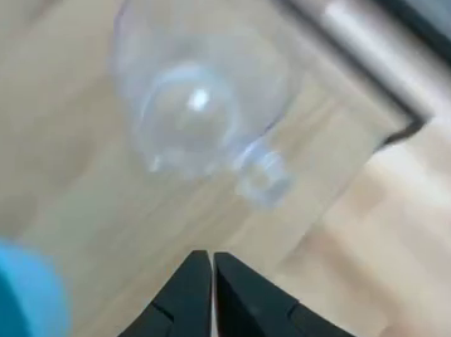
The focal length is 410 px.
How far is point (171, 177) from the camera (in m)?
0.232
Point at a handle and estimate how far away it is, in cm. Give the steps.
Pixel: (263, 175)
Edge pixels: (239, 157), (283, 195)
Apparent size = √((283 − 239)² + (195 − 157)²) = 58 px
Real size ≈ 3.3 cm
Depth = focal length × real size ÷ apparent size = 410 × 3.3 ÷ 58 = 23.3 cm
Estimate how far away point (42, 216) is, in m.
0.223
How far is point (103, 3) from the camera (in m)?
0.241
